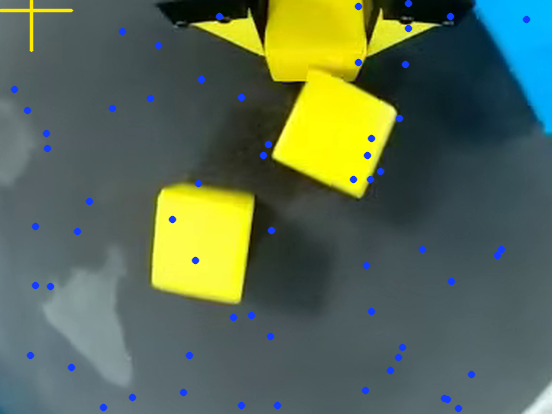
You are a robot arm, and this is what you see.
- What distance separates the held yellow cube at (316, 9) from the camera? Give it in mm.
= 86
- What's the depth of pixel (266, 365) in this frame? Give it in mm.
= 137
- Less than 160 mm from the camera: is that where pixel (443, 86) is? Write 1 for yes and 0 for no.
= 1
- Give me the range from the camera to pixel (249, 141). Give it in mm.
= 124
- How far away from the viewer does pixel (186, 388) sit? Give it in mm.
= 139
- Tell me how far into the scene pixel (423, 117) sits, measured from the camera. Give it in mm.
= 124
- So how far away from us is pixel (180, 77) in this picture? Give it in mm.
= 120
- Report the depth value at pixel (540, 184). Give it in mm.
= 128
